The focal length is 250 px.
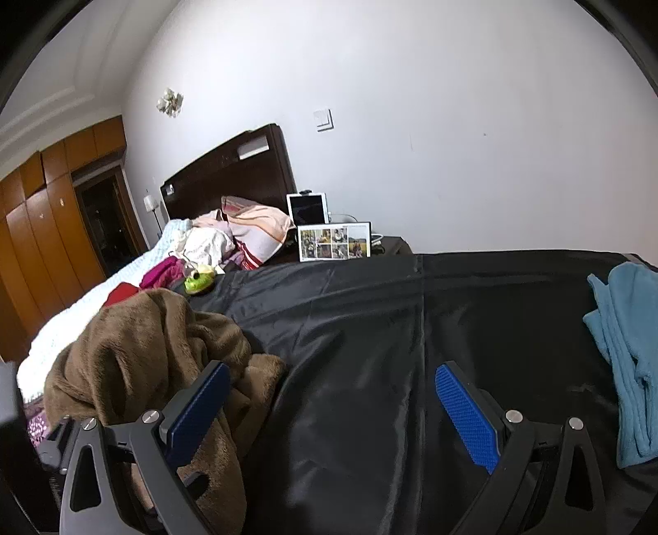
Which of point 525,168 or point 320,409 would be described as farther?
point 525,168

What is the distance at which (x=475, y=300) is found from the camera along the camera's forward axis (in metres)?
0.30

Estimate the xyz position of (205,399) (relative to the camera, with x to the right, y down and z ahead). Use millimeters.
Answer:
(-48, 41, 81)

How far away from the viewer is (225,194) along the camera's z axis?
145.2cm

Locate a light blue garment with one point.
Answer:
(629, 342)

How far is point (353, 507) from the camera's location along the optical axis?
0.467 ft

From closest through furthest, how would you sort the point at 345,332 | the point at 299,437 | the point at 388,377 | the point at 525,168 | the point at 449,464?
1. the point at 449,464
2. the point at 299,437
3. the point at 388,377
4. the point at 345,332
5. the point at 525,168

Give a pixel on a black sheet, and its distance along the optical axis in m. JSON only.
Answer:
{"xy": [411, 329], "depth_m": 0.289}

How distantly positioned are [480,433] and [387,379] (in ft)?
0.60

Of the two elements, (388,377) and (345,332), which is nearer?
(388,377)

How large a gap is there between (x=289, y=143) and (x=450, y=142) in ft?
2.42

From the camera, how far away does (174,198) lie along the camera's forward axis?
1.89m

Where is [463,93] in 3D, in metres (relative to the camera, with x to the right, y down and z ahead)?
(0.444, -0.669, 0.582)

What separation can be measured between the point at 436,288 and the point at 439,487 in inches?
10.34

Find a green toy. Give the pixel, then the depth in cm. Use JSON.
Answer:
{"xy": [200, 282], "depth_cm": 49.8}

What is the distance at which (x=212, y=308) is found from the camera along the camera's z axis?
0.43 m

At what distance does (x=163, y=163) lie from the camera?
1.80 metres

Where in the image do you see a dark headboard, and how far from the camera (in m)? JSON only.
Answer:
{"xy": [230, 173], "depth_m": 1.330}

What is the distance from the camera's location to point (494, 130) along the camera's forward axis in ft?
1.97

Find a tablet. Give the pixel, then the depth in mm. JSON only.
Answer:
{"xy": [309, 208], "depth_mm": 990}

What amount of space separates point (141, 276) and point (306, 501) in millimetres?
1475

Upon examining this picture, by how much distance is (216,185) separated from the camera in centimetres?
145.5
